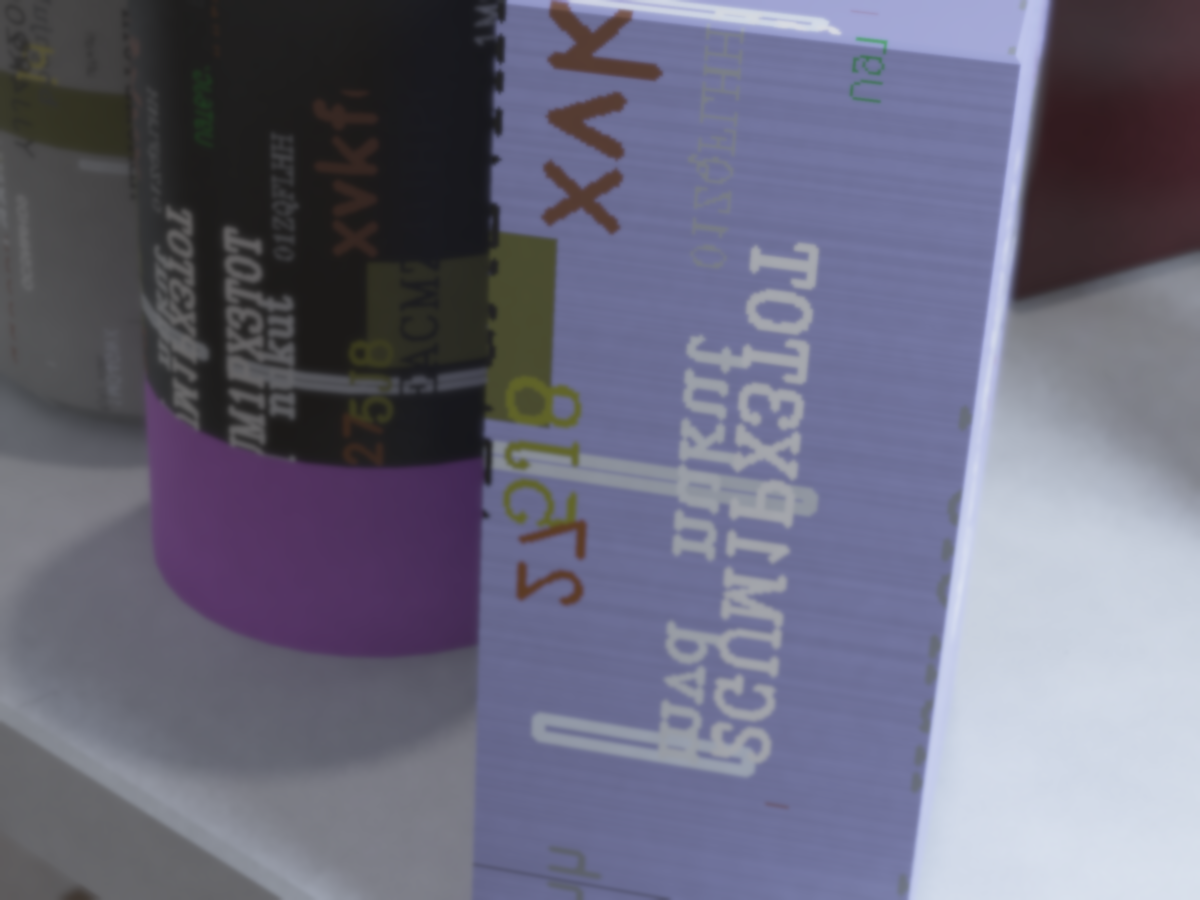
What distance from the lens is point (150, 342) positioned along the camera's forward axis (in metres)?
0.458

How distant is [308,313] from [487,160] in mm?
41

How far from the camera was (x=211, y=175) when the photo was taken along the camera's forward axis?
423 mm

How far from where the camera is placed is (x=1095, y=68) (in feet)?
1.932

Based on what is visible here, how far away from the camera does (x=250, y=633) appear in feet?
1.520

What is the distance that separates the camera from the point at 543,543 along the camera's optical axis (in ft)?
1.139

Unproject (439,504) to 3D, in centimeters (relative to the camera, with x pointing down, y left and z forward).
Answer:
(1.0, 2.9, 44.7)

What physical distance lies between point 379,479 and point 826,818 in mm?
120

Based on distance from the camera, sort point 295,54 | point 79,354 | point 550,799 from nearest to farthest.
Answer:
point 550,799 < point 295,54 < point 79,354

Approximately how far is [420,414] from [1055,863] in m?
0.133

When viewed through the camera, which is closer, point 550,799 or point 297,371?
point 550,799

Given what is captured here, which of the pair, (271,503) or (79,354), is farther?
(79,354)

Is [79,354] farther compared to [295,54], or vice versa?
[79,354]

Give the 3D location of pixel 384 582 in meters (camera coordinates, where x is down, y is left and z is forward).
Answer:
(0.024, 0.039, 0.452)

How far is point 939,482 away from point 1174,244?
0.326 m

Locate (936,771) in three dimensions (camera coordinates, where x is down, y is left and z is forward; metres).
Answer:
(0.054, -0.057, 0.420)

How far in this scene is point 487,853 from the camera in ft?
1.229

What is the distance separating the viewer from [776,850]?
0.363 m

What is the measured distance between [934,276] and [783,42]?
0.036 m

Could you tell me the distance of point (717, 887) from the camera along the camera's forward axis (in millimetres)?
368

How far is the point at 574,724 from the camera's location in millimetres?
360

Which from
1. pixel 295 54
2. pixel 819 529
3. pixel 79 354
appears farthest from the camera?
pixel 79 354

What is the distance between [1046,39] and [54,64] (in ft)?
0.750
